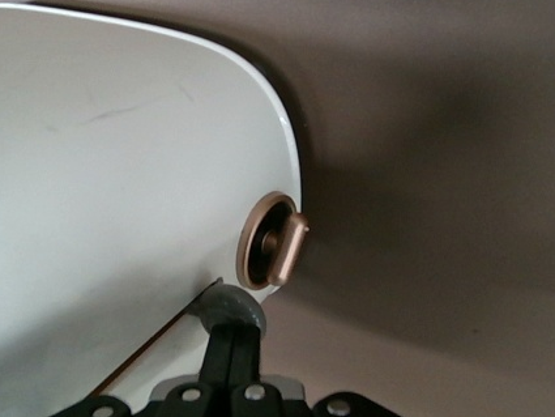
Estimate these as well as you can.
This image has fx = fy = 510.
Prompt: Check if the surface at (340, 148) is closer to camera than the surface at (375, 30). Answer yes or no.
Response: No.

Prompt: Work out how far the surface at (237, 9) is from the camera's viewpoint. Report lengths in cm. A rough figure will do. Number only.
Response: 21

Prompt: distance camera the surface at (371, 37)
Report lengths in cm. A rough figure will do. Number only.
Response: 18

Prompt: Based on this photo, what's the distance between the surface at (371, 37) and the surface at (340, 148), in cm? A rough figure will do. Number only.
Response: 5

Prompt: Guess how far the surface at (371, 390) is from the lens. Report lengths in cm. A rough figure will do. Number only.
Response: 27

